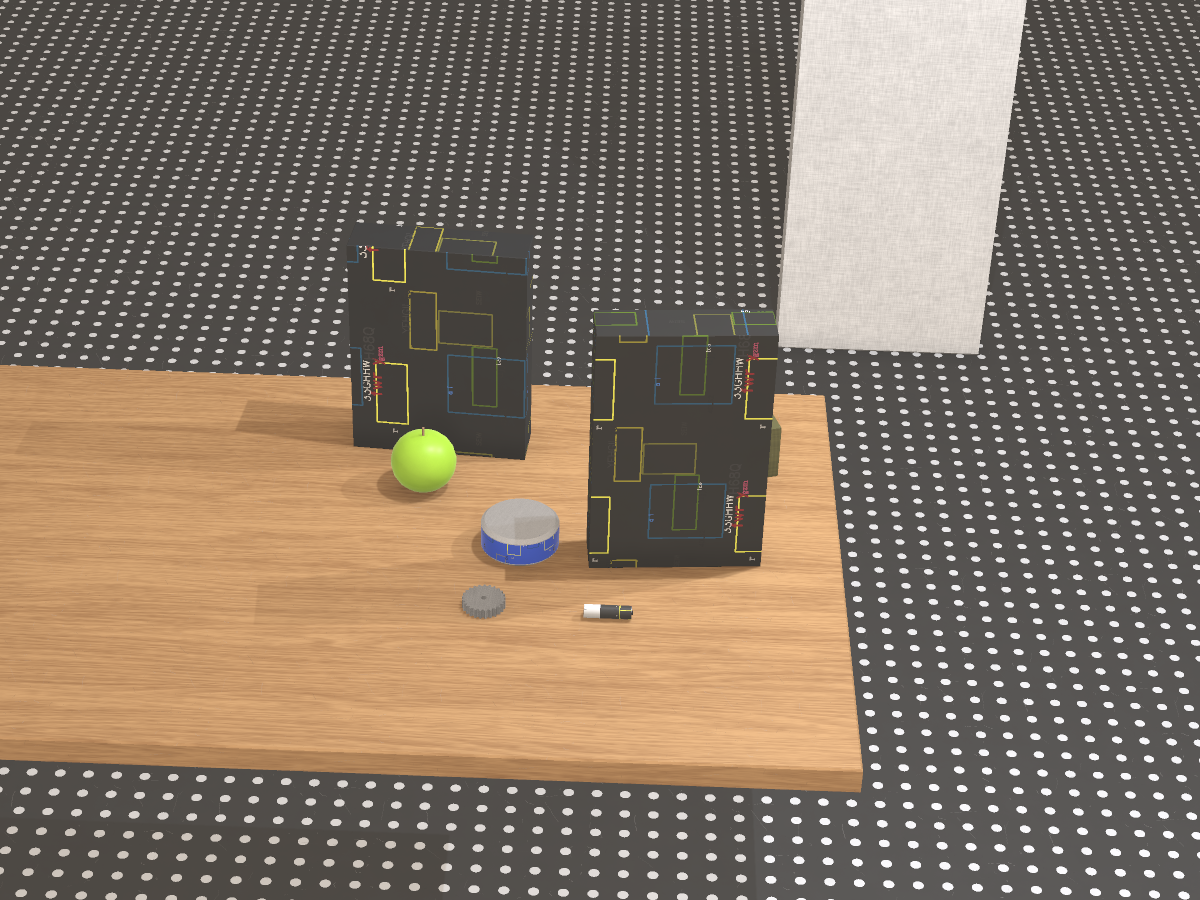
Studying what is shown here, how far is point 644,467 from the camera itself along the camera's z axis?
2457 mm

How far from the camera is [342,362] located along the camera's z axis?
168.29 inches

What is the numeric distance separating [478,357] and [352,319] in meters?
0.146

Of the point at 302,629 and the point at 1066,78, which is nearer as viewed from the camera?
the point at 302,629

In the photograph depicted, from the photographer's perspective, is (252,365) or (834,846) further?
(252,365)

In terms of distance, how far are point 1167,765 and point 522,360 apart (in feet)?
4.347

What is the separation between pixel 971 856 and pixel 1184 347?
1505mm

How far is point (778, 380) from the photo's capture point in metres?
4.265

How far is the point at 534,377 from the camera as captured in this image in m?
4.250

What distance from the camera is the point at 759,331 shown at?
238.2 cm

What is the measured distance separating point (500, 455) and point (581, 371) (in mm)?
1585

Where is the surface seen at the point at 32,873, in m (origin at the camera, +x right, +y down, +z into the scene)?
(-0.763, 0.569, 3.159)

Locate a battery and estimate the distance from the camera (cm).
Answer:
(607, 611), 244.4 cm

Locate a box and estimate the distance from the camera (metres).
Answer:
[680, 437], 2.439 metres

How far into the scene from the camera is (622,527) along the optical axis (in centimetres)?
249.8

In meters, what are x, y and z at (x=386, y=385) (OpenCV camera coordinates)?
(-0.242, -0.073, 2.659)

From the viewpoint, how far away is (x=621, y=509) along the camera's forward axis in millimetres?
2485

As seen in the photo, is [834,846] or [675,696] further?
[834,846]

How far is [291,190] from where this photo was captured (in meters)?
4.832
